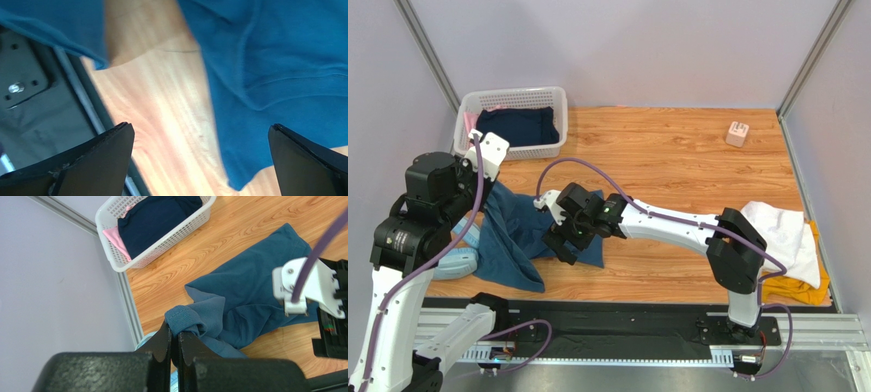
Depth reading at the teal cloth at x=333, y=48?

0.206 m

Tell me the sideways offset of the teal cloth at x=333, y=48 relative to the end effector.

right: 0.111 m

